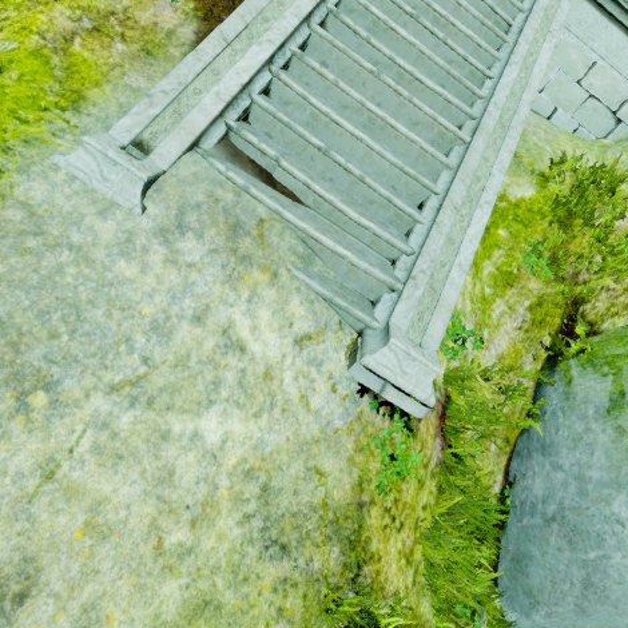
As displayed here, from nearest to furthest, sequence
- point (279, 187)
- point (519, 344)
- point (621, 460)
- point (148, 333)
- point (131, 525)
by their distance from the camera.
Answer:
point (131, 525) < point (148, 333) < point (279, 187) < point (621, 460) < point (519, 344)

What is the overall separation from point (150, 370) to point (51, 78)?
2.30 meters

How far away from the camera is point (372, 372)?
11.5 feet

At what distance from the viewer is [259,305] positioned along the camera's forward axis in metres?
3.20

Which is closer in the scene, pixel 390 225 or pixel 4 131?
pixel 4 131

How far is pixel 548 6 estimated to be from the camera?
554 cm

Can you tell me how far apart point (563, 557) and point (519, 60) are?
5.42 metres

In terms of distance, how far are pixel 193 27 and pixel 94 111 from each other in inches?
52.3

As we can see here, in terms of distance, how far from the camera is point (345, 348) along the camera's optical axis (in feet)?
11.5

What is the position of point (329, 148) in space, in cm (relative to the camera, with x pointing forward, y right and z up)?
(386, 15, 153)

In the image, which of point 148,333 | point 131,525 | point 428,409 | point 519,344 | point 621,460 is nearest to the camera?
point 131,525

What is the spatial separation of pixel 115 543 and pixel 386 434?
200 cm

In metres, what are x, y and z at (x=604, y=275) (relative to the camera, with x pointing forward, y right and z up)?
(5.11, 3.53, 0.47)

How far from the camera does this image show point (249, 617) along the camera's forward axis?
2.65 metres

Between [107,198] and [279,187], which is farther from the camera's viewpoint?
[279,187]

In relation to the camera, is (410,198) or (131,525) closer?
(131,525)

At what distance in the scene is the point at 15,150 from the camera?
273 cm

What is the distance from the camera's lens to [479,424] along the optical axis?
4.52 meters

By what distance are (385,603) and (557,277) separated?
3.72 m

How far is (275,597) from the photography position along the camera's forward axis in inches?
109

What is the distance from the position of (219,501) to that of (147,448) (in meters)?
0.56

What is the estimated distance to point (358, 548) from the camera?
10.5ft

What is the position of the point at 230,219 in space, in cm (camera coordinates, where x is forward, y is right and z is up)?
(329, -65, 74)
